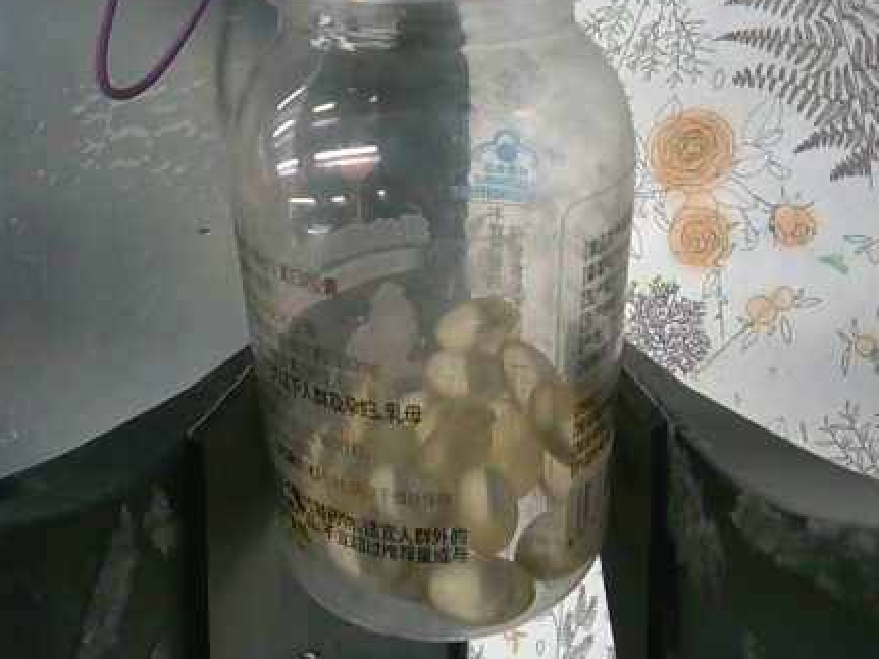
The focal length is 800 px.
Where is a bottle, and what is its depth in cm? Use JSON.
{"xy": [431, 184], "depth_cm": 8.5}
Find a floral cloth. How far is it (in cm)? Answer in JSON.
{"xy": [861, 264], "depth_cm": 32.7}
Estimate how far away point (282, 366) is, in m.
0.098
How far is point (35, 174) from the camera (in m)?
0.602
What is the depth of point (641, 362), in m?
0.120
